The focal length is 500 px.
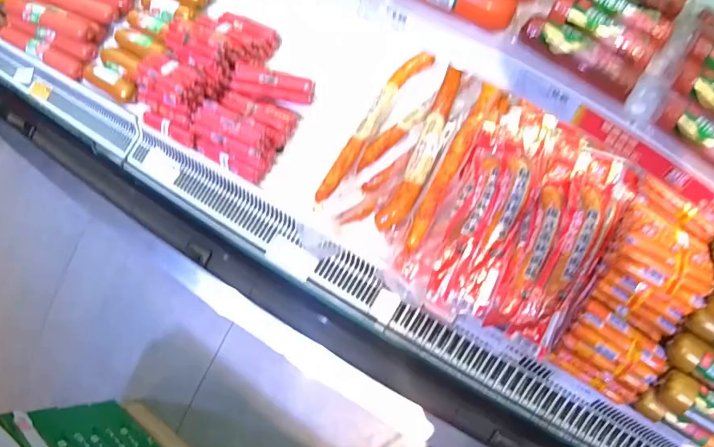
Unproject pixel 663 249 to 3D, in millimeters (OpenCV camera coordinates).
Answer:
(431, 26, 602)

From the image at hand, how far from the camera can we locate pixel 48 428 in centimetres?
84.1

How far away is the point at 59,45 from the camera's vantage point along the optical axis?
1.020 meters

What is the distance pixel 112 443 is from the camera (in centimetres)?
95.3

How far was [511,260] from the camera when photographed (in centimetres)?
72.4

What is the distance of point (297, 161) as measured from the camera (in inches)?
33.78

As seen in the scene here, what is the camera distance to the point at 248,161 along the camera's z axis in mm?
826

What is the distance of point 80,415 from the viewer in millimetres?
961

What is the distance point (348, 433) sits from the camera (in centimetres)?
112.4

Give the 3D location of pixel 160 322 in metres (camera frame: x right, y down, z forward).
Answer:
(-0.542, 0.256, 1.258)

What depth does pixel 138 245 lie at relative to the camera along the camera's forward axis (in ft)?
4.219

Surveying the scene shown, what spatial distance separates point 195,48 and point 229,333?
70.4 cm

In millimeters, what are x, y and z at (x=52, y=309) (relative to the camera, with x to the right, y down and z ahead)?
(-1027, 254, 1411)
